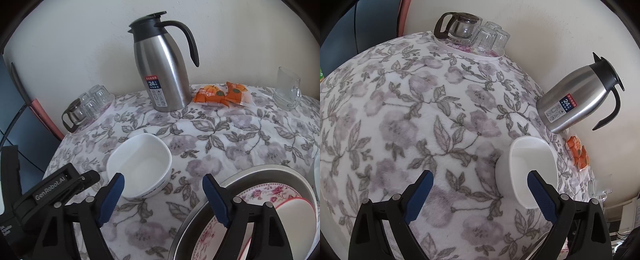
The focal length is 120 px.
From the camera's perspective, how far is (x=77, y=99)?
1.421 feet

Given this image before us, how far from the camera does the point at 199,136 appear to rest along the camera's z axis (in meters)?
0.25

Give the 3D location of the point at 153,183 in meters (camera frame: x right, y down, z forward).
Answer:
(-0.011, 0.058, 0.158)

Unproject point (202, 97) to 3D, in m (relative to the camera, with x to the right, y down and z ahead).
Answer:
(0.105, -0.113, 0.289)

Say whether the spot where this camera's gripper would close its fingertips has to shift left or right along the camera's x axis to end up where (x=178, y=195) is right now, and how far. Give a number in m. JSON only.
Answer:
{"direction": "right", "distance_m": 0.026}

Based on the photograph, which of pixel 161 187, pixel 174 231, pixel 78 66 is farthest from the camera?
pixel 78 66

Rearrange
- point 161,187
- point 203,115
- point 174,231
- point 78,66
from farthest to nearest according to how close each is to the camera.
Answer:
point 78,66 → point 203,115 → point 161,187 → point 174,231

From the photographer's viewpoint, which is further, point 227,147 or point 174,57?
point 174,57

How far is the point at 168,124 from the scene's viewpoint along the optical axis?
12.02 inches

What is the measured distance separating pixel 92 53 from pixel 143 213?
2.056 ft

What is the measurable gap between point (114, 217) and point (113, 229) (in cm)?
2.6

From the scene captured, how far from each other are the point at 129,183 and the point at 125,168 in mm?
32

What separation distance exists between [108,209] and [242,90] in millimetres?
357

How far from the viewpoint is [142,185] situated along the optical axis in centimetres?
22.5

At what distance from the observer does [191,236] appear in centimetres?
10.5

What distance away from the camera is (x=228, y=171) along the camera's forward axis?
0.19 metres

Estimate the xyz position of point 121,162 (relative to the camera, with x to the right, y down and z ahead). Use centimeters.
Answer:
(-7.9, 4.2, 23.0)

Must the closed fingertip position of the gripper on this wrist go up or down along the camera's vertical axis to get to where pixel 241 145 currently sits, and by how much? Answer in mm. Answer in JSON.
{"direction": "up", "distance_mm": 27}

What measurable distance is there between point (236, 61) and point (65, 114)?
71.7cm

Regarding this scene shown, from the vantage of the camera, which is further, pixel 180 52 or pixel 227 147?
pixel 180 52

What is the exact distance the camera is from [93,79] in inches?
19.76

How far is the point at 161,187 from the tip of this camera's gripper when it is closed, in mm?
92

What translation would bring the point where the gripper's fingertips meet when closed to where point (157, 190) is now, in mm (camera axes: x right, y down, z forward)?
(-9, 50, 75)

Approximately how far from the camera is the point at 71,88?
573 mm

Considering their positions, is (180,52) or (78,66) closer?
(180,52)

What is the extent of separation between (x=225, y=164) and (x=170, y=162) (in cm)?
11.0

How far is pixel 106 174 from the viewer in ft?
0.87
